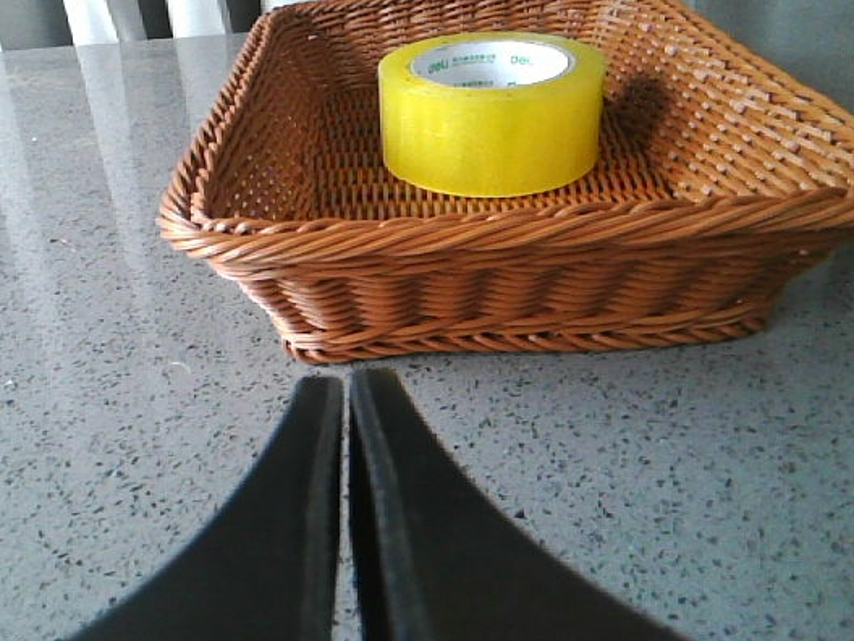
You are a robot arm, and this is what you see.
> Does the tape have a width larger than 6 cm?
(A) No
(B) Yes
B
